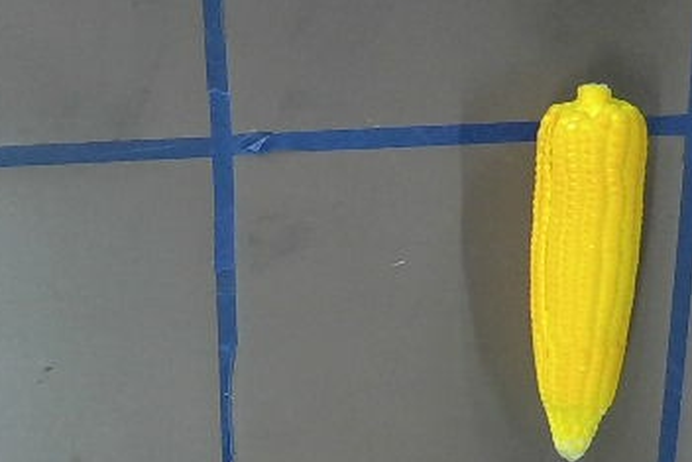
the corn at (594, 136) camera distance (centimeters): 40.8
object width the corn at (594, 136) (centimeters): 4.6
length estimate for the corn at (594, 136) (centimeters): 18.8
